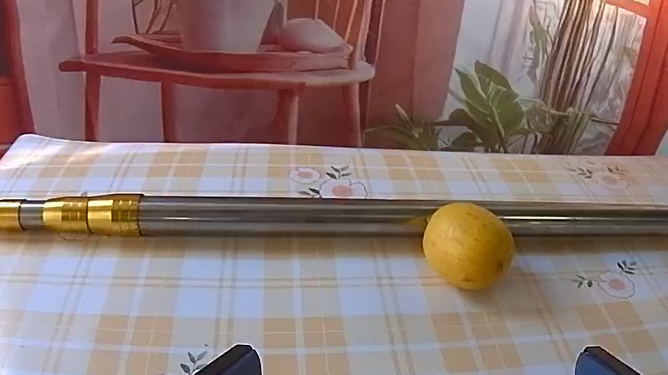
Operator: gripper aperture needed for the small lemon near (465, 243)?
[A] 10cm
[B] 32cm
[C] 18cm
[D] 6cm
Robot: [D] 6cm
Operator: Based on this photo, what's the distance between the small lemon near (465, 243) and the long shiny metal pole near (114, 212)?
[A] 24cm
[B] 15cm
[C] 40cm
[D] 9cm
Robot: [A] 24cm
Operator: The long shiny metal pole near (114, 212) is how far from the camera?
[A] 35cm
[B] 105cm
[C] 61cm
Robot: [A] 35cm
